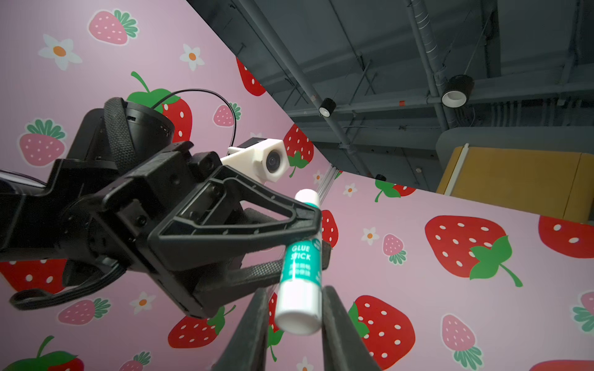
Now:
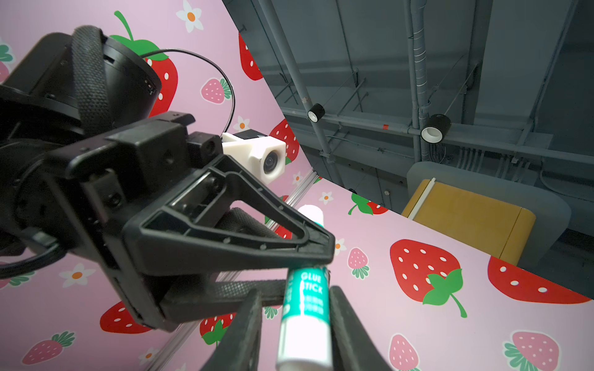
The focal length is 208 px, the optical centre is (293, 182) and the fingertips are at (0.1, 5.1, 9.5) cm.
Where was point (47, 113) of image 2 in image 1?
[98, 171]
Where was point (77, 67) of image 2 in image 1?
[109, 131]
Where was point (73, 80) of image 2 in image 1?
[108, 141]
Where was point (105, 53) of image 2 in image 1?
[128, 115]
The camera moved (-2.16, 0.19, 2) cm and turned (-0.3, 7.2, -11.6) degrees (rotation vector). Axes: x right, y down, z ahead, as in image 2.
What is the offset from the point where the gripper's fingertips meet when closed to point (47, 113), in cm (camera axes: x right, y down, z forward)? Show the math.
Match in image 1: (98, 171)
Lens distortion: small, but non-square pixels can throw off triangulation
Depth by eye ≈ 12.2 cm
Right of the camera ≈ -14.5 cm
Down from the camera ≈ -3.8 cm
From the fingertips = (right, down, depth) - fingertips = (-14.5, -3.8, 12.2) - (0.1, 5.1, 9.5) = (-14.6, -8.9, 2.7) cm
Between the fingers? no
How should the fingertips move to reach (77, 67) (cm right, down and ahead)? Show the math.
Match in image 1: (109, 131)
Lens distortion: small, but non-square pixels can throw off triangulation
Depth by eye ≈ 10.8 cm
Right of the camera ≈ -11.3 cm
Down from the camera ≈ -5.6 cm
From the fingertips = (right, down, depth) - fingertips = (-11.3, -5.6, 10.8) - (0.1, 5.1, 9.5) = (-11.4, -10.7, 1.3) cm
Between the fingers? no
